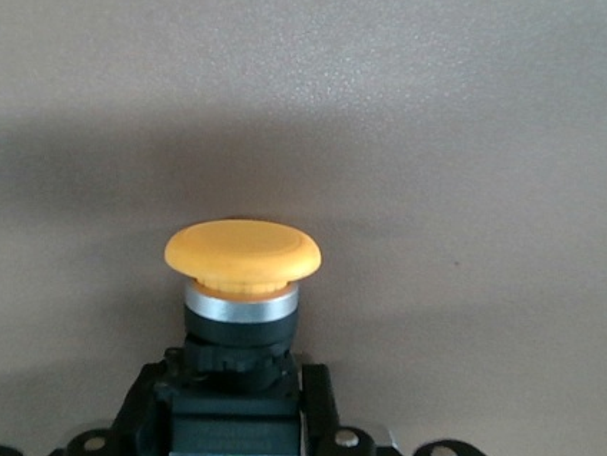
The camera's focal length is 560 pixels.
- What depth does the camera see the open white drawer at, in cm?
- open white drawer not visible
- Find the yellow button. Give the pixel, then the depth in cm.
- [241, 277], 13.7 cm
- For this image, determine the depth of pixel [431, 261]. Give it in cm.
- ~16.7 cm
